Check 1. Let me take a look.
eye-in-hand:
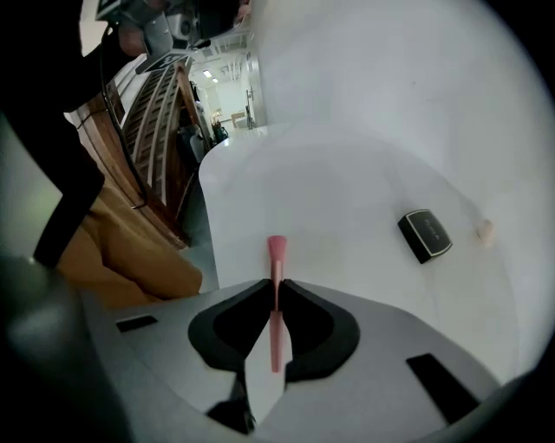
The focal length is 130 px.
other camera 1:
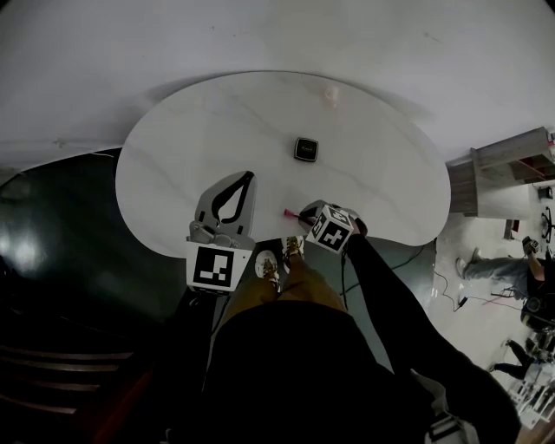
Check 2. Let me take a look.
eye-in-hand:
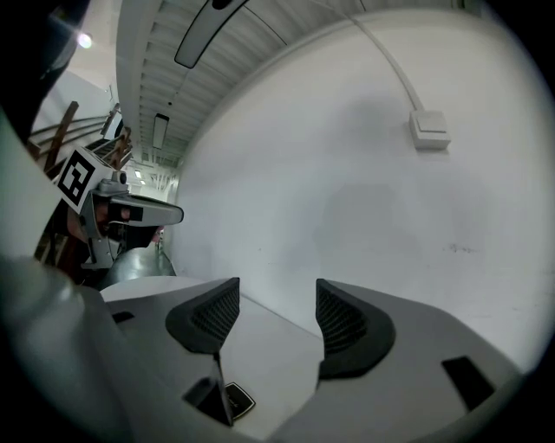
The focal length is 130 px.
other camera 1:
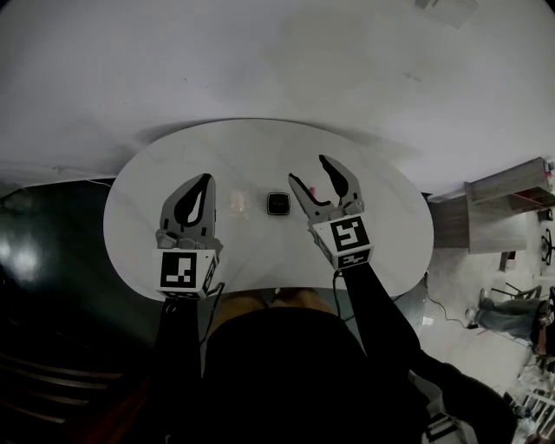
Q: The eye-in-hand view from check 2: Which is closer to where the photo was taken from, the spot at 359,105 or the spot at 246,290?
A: spot at 359,105
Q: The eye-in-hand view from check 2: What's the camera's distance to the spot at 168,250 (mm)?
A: 2223
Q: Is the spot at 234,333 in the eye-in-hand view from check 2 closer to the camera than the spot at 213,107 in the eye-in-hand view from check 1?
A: Yes
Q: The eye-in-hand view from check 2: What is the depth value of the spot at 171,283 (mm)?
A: 487
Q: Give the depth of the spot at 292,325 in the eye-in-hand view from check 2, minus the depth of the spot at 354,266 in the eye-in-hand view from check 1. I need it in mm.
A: 231
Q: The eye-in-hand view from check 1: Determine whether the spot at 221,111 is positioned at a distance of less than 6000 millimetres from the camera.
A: Yes
